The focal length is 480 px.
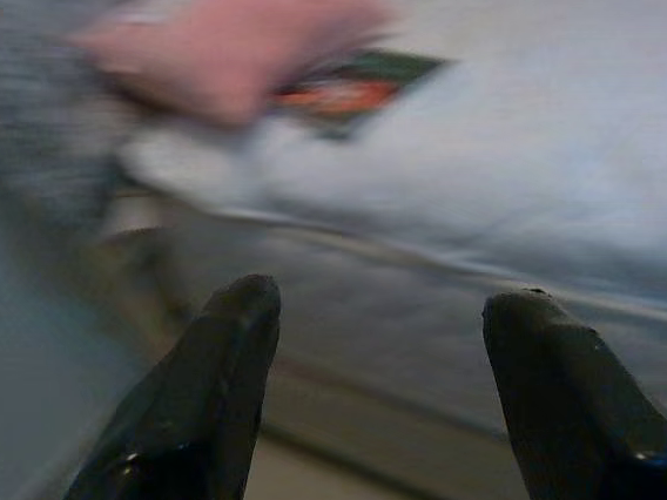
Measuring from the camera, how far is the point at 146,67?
0.54 metres

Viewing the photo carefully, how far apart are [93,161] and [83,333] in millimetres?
410

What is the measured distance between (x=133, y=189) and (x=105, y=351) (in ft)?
1.39

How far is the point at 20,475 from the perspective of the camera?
82.8 centimetres

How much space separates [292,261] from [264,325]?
449 mm

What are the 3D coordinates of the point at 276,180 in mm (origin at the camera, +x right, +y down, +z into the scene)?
(-62, -76, 519)

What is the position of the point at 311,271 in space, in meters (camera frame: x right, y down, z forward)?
(-0.024, 0.024, 0.529)

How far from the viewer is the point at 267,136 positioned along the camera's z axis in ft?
1.82

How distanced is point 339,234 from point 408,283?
0.09 meters

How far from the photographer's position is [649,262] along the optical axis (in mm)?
357

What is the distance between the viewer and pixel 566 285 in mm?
395

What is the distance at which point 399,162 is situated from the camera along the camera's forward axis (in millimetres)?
470

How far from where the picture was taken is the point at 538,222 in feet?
1.30

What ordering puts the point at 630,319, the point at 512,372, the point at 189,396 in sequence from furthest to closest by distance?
the point at 630,319 → the point at 512,372 → the point at 189,396

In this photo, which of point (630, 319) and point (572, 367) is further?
point (630, 319)

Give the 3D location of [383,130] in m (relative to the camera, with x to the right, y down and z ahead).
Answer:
(0.053, -0.127, 0.506)

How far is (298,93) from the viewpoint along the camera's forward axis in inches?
23.70

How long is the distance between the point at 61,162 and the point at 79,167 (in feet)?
0.07

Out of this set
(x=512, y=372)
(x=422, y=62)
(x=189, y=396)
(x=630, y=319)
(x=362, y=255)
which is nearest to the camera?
(x=189, y=396)

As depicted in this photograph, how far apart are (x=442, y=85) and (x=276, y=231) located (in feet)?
0.86

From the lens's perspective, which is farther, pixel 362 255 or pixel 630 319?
pixel 362 255

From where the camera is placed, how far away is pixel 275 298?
0.329ft

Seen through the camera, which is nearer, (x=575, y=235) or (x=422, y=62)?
(x=575, y=235)
